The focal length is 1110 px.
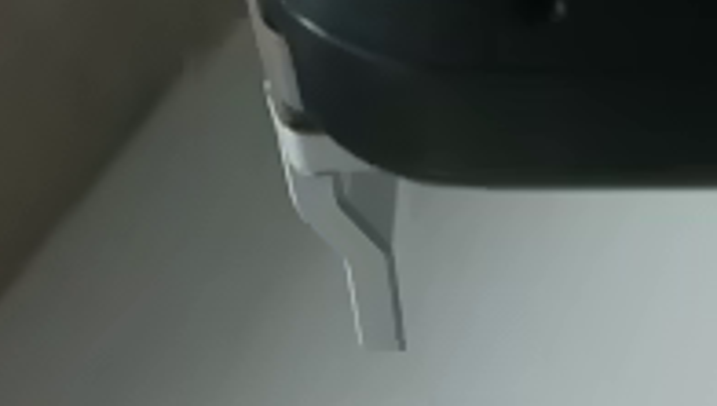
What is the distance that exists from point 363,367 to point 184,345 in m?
0.401

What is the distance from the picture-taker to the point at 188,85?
95.32 inches

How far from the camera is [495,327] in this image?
1.409 metres

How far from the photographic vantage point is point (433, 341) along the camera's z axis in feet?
4.798

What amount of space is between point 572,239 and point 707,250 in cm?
20.5

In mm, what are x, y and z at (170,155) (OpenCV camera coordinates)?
(-363, -90, 2260)

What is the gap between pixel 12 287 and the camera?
2242mm

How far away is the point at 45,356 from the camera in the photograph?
6.618 feet

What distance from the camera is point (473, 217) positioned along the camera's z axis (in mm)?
1582

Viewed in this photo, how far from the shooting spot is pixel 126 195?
7.372ft

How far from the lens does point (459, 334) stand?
1.440 m

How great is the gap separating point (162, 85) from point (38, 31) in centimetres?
29.1

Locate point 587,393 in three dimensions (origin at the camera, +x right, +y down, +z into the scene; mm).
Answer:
(261, 218, 1248)

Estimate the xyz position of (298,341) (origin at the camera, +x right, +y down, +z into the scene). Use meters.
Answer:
(-0.088, 0.204, 1.646)

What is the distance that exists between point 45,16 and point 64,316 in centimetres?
57.1

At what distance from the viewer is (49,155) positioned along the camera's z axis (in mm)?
2275

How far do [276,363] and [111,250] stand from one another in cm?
61.4

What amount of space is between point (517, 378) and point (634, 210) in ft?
0.886
